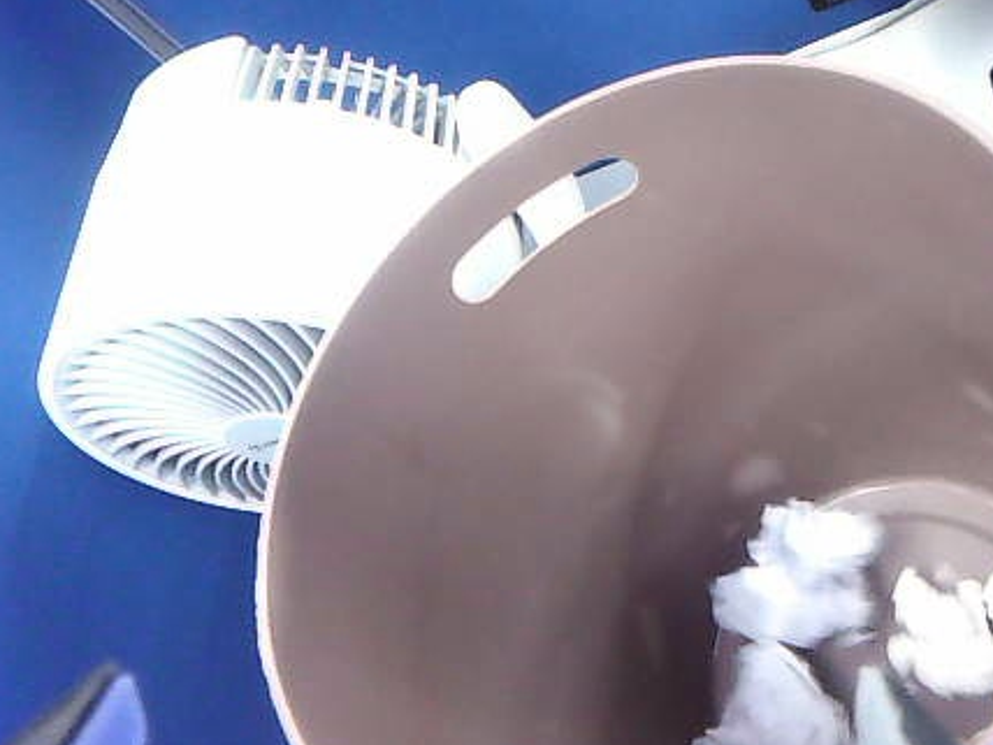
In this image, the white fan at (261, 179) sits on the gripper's left.
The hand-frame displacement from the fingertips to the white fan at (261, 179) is 0.123 m to the left, 0.093 m down and 0.307 m forward.
